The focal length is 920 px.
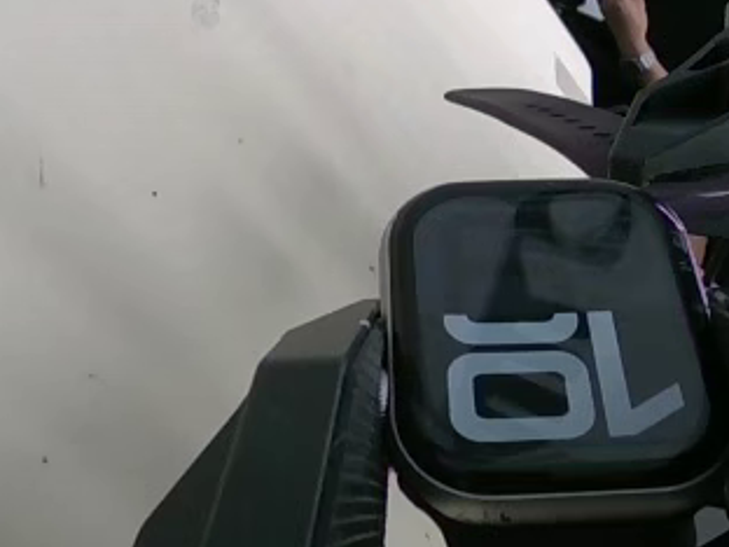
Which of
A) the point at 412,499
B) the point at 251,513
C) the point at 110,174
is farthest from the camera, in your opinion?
the point at 110,174

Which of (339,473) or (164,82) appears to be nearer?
(339,473)

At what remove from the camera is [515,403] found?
8.7 cm

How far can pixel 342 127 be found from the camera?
0.287m

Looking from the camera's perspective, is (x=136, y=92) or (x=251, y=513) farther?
(x=136, y=92)

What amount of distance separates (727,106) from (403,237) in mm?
51

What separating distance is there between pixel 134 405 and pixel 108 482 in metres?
0.016

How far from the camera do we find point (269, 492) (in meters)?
0.068

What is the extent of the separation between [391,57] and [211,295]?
0.579 feet

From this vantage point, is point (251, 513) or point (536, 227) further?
point (536, 227)

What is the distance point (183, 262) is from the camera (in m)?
0.198

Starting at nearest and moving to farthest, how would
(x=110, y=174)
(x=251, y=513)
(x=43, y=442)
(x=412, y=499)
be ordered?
(x=251, y=513) → (x=412, y=499) → (x=43, y=442) → (x=110, y=174)

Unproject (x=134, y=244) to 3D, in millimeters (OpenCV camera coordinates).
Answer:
(-45, -6, 189)

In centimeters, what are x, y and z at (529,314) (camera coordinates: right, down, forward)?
(1.7, 0.4, 9.3)

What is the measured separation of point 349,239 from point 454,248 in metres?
0.158

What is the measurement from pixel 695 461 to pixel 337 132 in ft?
0.696

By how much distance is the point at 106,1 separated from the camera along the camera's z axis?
0.221 m

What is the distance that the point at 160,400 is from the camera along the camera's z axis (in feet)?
0.573

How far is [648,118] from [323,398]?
0.068 m

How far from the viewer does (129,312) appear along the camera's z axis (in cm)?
17.9

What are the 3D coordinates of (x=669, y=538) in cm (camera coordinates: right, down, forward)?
(2.9, 2.5, 8.5)

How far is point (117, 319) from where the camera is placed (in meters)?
0.176

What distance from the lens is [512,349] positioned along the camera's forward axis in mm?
91
